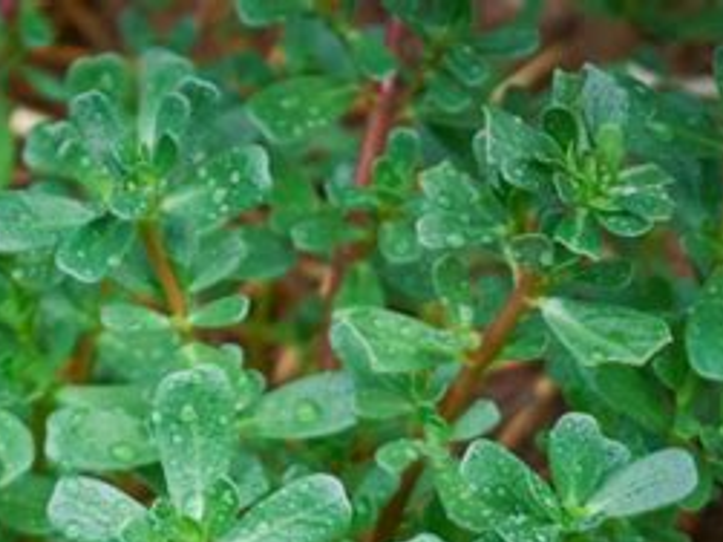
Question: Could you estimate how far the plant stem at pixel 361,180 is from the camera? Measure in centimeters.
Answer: 44.9 centimeters

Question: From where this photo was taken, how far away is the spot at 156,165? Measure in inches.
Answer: 15.6 inches

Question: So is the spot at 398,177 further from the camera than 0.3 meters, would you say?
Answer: Yes

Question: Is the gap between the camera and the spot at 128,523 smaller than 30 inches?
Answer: Yes

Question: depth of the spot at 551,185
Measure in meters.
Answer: 0.384 meters

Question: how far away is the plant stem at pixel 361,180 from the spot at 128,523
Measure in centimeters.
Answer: 10.0 centimeters

